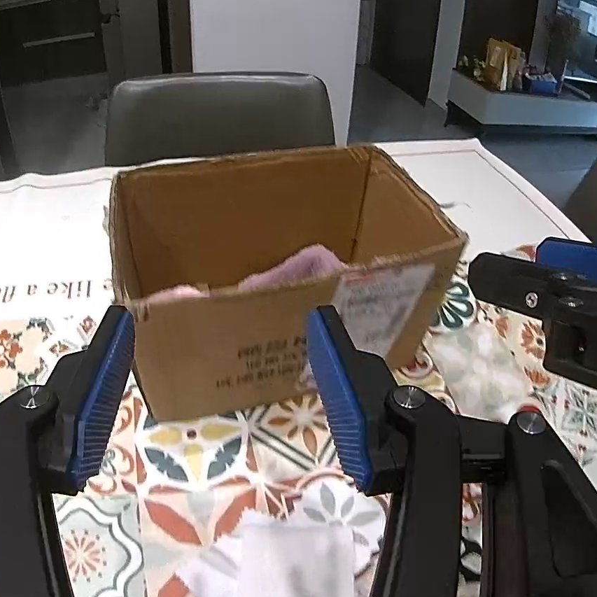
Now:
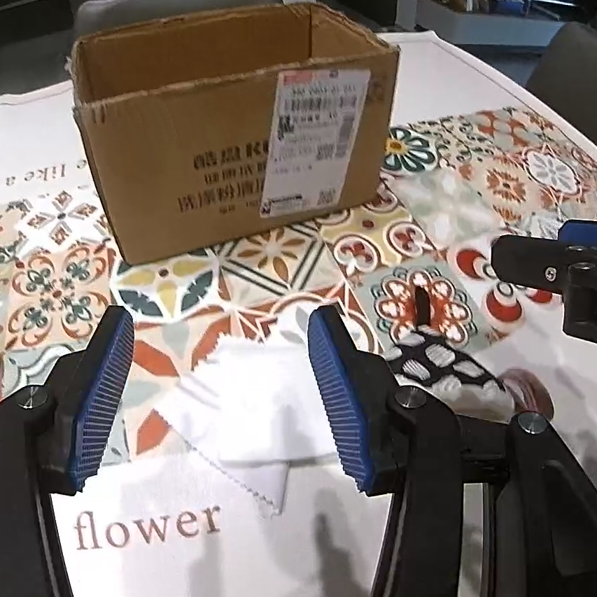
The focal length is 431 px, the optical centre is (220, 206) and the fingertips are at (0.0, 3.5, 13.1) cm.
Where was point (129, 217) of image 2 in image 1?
[162, 391]
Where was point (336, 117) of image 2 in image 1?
[390, 308]
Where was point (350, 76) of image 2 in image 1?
[413, 272]
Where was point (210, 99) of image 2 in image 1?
[264, 304]
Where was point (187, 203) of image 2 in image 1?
[224, 383]
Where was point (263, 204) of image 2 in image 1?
[301, 378]
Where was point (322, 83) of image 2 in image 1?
[383, 282]
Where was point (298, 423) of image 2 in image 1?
[314, 596]
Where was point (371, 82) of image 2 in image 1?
[432, 274]
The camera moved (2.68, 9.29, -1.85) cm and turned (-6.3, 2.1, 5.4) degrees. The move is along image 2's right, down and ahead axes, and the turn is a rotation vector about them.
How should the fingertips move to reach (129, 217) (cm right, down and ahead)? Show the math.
Same point in image 1: (162, 391)
Lens distortion: too large to triangulate
Depth ~ 30.8 cm
Right of the camera = (x - centre x) * depth / focal length = (129 - 220) * 30.8 / 431 = -6.5 cm
Down from the camera = (y - centre y) * depth / focal length = (217 - 206) * 30.8 / 431 = 0.8 cm
Offset = (right, down, depth) - fingertips = (-6.5, 0.8, 30.8) - (0.0, 3.5, 13.1) = (-6.5, -2.7, 17.7) cm
Between the fingers? no
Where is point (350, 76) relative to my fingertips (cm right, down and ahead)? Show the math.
Same point in image 1: (413, 272)
Lens distortion: too large to triangulate
Depth ~ 28.3 cm
Right of the camera ~ 9.2 cm
Down from the camera ~ -9.1 cm
Offset = (right, down, depth) - fingertips = (9.2, -9.1, 28.3) - (0.0, 3.5, 13.1) = (9.2, -12.6, 15.2) cm
Between the fingers? no
